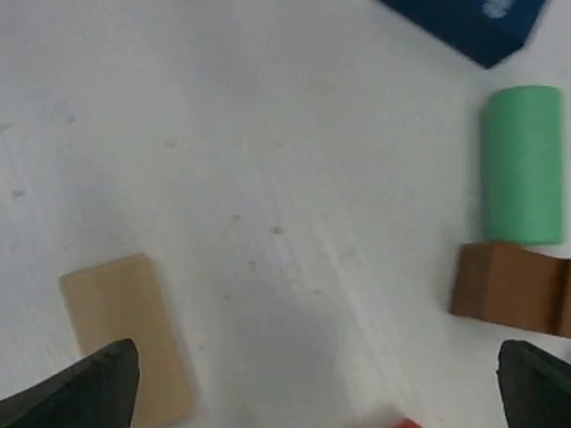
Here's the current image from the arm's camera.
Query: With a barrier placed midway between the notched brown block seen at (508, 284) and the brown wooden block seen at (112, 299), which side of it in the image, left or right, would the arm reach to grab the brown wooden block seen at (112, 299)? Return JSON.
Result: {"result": "left"}
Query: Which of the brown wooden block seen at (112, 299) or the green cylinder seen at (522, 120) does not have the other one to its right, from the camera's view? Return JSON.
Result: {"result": "the green cylinder"}
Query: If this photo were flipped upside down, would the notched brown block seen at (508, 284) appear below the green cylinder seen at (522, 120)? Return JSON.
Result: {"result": "no"}
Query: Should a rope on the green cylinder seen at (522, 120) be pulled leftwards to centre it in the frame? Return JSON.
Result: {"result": "yes"}
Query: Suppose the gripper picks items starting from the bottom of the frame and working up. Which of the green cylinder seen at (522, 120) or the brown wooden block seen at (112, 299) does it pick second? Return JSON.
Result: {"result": "the green cylinder"}
